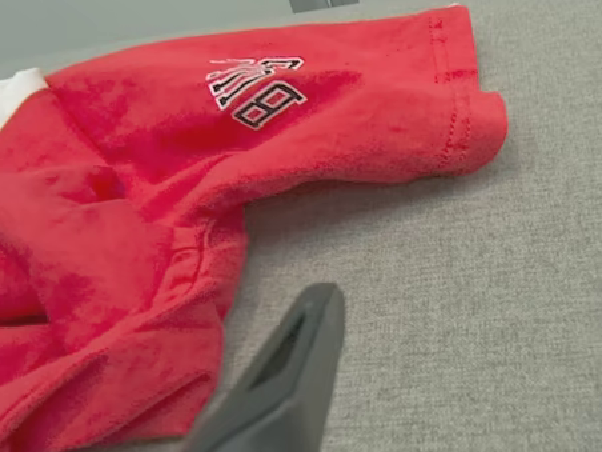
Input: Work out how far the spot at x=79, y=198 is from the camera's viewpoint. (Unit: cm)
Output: 21.9
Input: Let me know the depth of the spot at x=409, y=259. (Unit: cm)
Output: 20.1
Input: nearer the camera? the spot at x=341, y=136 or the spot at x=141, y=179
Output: spot at x=341, y=136
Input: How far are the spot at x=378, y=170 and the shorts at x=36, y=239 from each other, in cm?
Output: 9.9
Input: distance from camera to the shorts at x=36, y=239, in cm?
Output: 20.0
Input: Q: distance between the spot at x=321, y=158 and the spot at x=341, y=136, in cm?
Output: 0.9
